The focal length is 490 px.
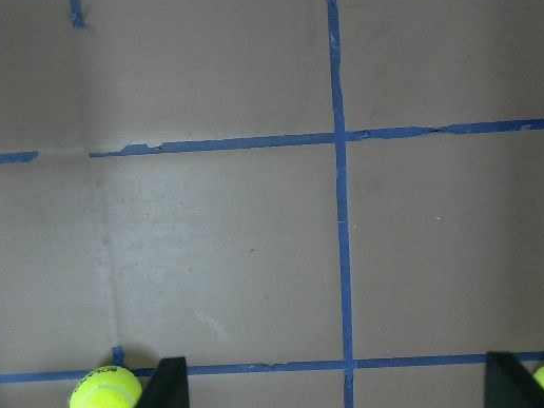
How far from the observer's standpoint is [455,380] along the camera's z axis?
0.510m

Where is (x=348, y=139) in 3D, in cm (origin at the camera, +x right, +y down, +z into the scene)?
(7.4, -6.3, 46.9)

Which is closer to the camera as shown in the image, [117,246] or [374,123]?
[374,123]

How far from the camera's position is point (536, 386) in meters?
0.122

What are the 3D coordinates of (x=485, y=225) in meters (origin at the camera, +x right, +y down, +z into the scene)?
(0.212, 0.021, 0.474)

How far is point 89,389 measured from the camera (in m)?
0.485

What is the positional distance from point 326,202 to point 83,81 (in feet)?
0.866

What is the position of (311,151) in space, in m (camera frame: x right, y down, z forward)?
(0.039, -0.052, 0.474)

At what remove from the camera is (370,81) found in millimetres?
456

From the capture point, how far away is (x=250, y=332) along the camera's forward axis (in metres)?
0.518

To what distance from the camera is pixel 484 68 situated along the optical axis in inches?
17.50

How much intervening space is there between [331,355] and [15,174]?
14.68 inches

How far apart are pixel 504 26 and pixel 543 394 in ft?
1.343

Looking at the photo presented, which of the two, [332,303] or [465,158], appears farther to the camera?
[332,303]

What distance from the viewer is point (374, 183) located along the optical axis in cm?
47.5

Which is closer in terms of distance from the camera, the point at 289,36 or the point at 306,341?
the point at 289,36

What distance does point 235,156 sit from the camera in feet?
1.581

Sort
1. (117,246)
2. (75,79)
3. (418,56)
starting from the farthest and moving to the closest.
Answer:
(117,246) > (75,79) > (418,56)

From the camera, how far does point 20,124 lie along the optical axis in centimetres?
49.4

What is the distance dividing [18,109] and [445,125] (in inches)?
16.44

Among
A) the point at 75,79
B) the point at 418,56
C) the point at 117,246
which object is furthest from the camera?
the point at 117,246

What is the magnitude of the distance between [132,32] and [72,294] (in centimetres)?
27.6

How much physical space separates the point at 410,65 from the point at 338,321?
0.266 m
